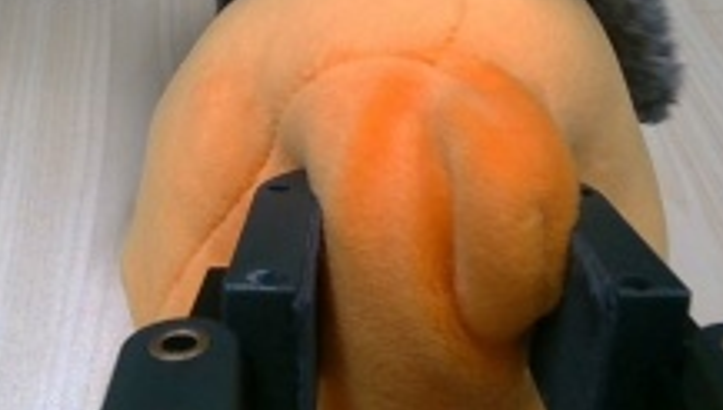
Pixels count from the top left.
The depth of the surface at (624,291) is 7 cm.
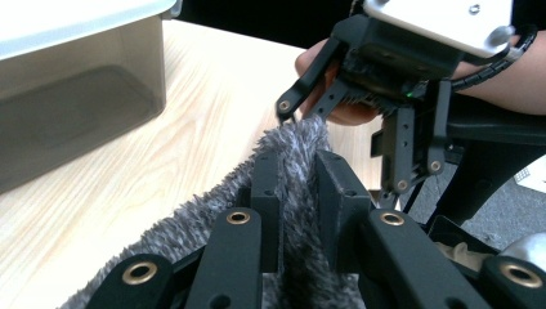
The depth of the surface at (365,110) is 20 cm.
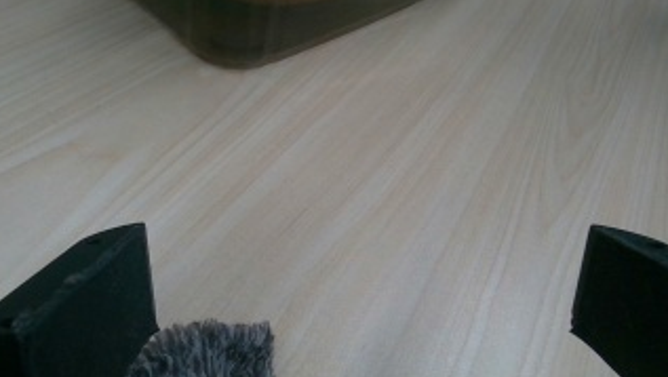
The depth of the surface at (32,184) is 17 cm.
